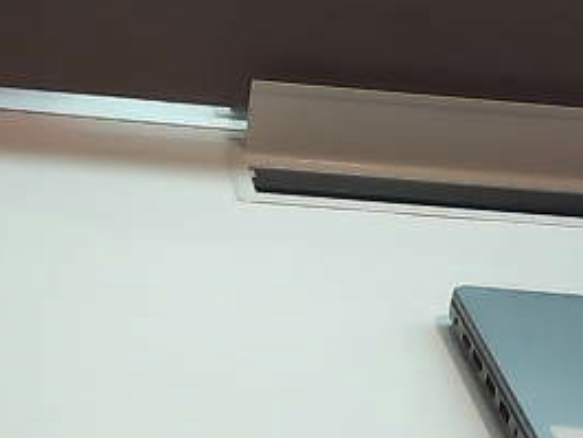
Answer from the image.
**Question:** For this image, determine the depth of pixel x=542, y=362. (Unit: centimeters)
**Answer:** It's about 47.7 cm away.

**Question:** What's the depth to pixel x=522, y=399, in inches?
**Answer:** 17.5 in.

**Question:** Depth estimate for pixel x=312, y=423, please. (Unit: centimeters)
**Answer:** Around 43.8 cm.

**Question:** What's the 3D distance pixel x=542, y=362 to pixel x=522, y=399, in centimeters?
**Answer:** About 3.9 cm.

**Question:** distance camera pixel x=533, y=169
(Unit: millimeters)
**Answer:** Estimated at 807 mm.

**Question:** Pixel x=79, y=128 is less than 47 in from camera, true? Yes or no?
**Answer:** Yes.

